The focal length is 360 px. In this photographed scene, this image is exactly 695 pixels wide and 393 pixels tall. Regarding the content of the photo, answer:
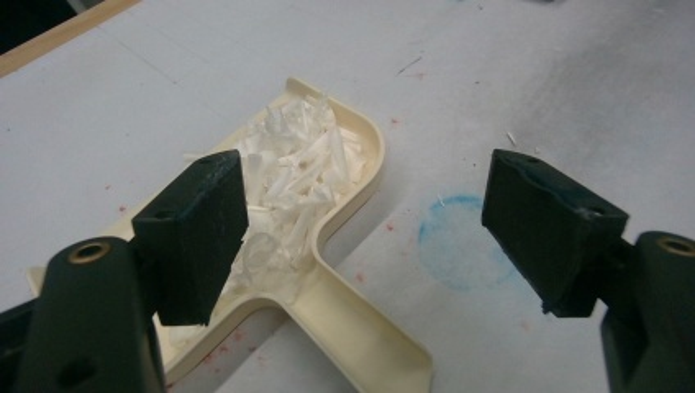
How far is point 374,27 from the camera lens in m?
0.270

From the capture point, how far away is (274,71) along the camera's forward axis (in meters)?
0.256

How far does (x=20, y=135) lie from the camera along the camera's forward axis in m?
0.258

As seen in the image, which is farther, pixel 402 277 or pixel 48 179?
pixel 48 179

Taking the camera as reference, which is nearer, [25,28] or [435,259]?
[435,259]

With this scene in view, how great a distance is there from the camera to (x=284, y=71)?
255mm

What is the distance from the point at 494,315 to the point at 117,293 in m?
0.135

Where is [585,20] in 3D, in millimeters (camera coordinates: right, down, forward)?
(163, -119, 239)

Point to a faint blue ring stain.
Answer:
(464,249)

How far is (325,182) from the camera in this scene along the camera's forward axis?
17.1 centimetres

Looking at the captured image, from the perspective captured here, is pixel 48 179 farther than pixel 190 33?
No

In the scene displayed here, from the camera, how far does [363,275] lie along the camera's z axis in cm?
16.2

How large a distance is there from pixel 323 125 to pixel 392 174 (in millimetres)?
46

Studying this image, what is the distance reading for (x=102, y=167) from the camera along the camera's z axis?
226 mm

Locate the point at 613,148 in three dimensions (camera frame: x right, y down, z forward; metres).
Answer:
(0.138, -0.025, 0.181)

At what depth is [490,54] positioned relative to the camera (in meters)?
0.233

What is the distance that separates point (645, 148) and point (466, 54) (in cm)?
11.6

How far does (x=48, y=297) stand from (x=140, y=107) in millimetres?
233
